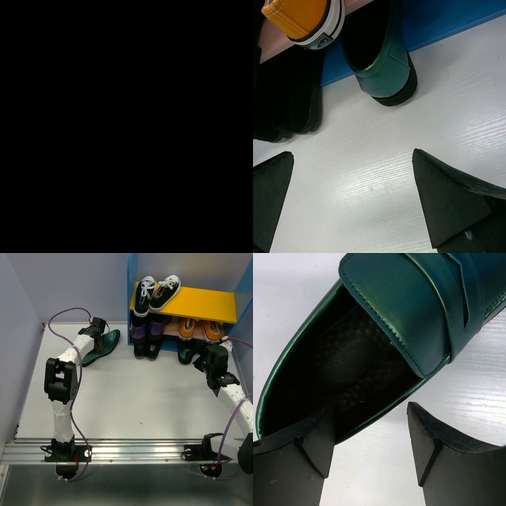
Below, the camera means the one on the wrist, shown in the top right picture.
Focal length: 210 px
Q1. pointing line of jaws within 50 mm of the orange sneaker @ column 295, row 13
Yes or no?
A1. no

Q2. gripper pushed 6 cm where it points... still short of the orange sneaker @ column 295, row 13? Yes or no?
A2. yes

